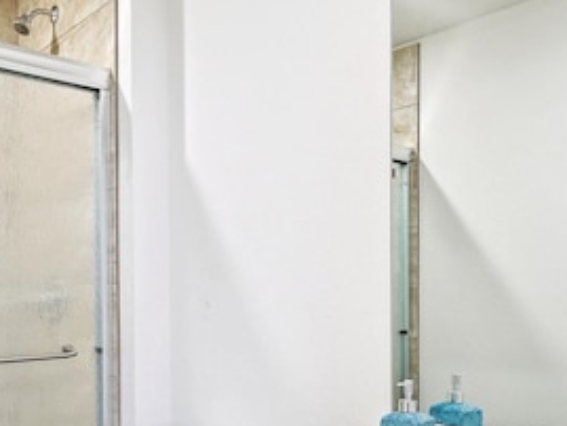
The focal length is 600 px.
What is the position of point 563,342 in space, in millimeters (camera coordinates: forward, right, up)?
(1206, 499, -248)

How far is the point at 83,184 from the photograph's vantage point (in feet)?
6.11

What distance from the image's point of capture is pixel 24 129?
1.73 m

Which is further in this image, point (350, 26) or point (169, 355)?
point (169, 355)

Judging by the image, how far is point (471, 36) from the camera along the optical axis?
140 centimetres

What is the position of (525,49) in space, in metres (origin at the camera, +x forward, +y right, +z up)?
(1.33, 0.45, 0.30)

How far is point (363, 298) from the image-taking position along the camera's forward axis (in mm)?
1448

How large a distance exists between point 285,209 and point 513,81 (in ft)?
1.89

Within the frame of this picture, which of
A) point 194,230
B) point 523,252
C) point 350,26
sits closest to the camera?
point 523,252

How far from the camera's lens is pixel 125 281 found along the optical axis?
1.87 metres

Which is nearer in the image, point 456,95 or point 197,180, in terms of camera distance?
point 456,95

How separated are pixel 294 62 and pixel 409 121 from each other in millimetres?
384

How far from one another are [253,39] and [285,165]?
39cm

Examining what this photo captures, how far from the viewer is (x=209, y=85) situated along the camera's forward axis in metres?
1.89

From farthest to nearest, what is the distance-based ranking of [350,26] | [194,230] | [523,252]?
1. [194,230]
2. [350,26]
3. [523,252]

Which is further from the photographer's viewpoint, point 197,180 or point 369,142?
point 197,180

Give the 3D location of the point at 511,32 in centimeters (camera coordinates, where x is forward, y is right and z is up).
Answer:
(136, 42, 34)

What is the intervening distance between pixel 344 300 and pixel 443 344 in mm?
247

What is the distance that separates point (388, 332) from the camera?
1.39 meters

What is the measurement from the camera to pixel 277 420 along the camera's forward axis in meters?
1.57

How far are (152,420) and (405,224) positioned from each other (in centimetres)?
101

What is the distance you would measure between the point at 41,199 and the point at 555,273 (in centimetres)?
134

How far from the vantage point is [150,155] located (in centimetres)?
195
